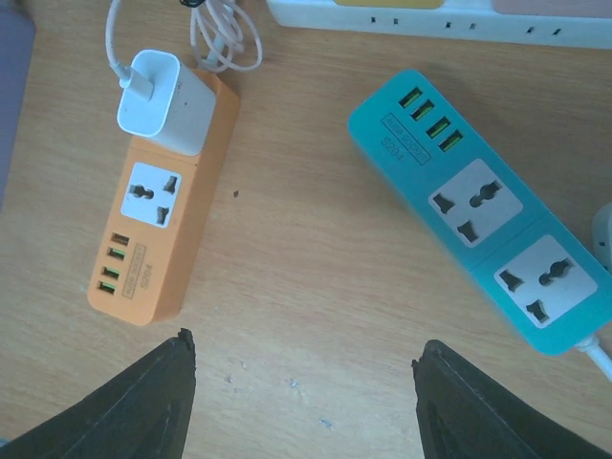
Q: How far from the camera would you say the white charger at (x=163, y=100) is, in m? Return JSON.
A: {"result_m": 0.180}
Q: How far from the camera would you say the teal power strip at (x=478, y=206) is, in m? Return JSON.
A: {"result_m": 0.187}
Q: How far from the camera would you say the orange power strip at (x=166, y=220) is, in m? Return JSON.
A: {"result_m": 0.224}
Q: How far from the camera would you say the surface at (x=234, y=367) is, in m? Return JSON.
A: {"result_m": 0.241}
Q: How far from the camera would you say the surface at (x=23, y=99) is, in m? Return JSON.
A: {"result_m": 0.289}
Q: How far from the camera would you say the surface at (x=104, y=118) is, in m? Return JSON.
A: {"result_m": 0.272}
